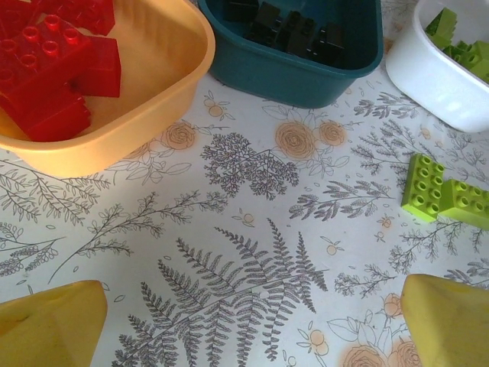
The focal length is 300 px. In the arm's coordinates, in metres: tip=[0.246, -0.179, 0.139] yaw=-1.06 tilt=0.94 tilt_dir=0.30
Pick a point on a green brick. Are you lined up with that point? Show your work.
Green brick: at (422, 196)
Where the gripper would land if it went straight down: (202, 312)
Offset right in the image ≈ 0.193 m
Offset up in the image ≈ 0.097 m
Image right, in the arm's axes = (cos(yaw), sin(yaw)) = (cos(-1.06), sin(-1.06)) = (0.489, -0.872)
Image up, in the arm's axes = (-sin(yaw), cos(yaw)) = (0.872, 0.489)
Move = offset right · image right + offset up · image up = 0.193 · (0.489, -0.872) + 0.097 · (0.872, 0.489) = (0.179, -0.121) m
Goal = tip + move = (0.246, -0.179) + (0.179, -0.121) = (0.425, -0.300) m
Length of the move = √(0.179² + (-0.121)²) = 0.216 m
Lined up (within 0.02 m)? 0.216 ≥ 0.02, so no
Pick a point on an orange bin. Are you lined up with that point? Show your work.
Orange bin: at (165, 37)
Where the gripper would land if it went straight down: (202, 312)
Offset right in the image ≈ -0.049 m
Offset up in the image ≈ 0.215 m
Image right, in the arm's axes = (cos(yaw), sin(yaw)) = (cos(-1.06), sin(-1.06)) = (0.489, -0.872)
Image up, in the arm's axes = (-sin(yaw), cos(yaw)) = (0.872, 0.489)
Move = offset right · image right + offset up · image up = -0.049 · (0.489, -0.872) + 0.215 · (0.872, 0.489) = (0.164, 0.148) m
Goal = tip + move = (0.246, -0.179) + (0.164, 0.148) = (0.410, -0.031) m
Length of the move = √(0.164² + 0.148²) = 0.221 m
Lined up (within 0.02 m)? 0.221 ≥ 0.02, so no
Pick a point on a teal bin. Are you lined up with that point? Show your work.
Teal bin: at (260, 70)
Where the gripper would land if it went straight down: (202, 312)
Offset right in the image ≈ 0.031 m
Offset up in the image ≈ 0.181 m
Image right, in the arm's axes = (cos(yaw), sin(yaw)) = (cos(-1.06), sin(-1.06)) = (0.489, -0.872)
Image up, in the arm's axes = (-sin(yaw), cos(yaw)) = (0.872, 0.489)
Move = offset right · image right + offset up · image up = 0.031 · (0.489, -0.872) + 0.181 · (0.872, 0.489) = (0.173, 0.061) m
Goal = tip + move = (0.246, -0.179) + (0.173, 0.061) = (0.419, -0.118) m
Length of the move = √(0.173² + 0.061²) = 0.183 m
Lined up (within 0.02 m)? 0.183 ≥ 0.02, so no
